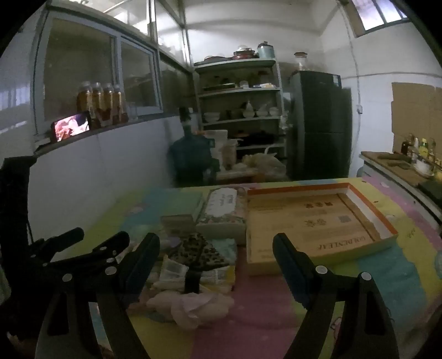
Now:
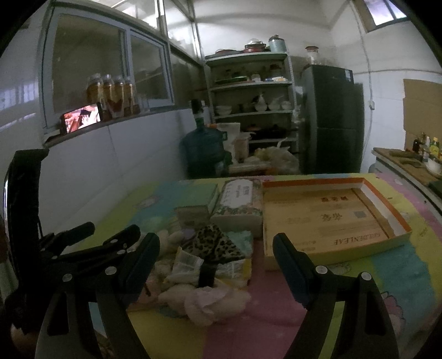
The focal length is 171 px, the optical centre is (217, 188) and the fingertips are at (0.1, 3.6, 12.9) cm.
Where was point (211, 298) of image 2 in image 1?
[196, 303]
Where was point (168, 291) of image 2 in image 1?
[156, 297]
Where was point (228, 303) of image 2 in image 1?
[213, 308]
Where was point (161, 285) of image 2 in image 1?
[149, 291]
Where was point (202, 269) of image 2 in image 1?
[187, 276]
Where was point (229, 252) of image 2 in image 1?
[213, 259]
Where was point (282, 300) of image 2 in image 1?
[265, 305]
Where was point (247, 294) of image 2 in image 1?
[231, 299]
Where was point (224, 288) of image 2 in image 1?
[209, 294]
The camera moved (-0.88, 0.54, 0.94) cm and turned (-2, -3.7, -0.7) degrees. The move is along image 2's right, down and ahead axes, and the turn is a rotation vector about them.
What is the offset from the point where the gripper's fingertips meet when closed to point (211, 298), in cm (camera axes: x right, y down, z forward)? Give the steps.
Match in image 1: (196, 303)
Lens distortion: too large to triangulate
Estimated depth: about 15.6 cm
Right of the camera: about -0.7 cm
Down from the camera: about 11.9 cm
From the fingertips = (right, down, depth) - fingertips = (-0.7, 11.9, 15.6) - (0.1, 3.6, 12.9) = (-0.8, 8.3, 2.7) cm
If I closed now, would that point be between the fingertips? no
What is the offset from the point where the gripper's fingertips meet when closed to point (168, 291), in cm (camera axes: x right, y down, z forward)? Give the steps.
Match in image 1: (156, 297)
Lens distortion: too large to triangulate
Estimated depth: about 17.8 cm
Right of the camera: about -6.1 cm
Down from the camera: about 12.8 cm
From the fingertips = (right, down, depth) - fingertips = (-6.1, 12.8, 17.8) - (0.1, 3.6, 12.9) = (-6.2, 9.2, 4.9) cm
If I closed now, would that point be between the fingertips? no
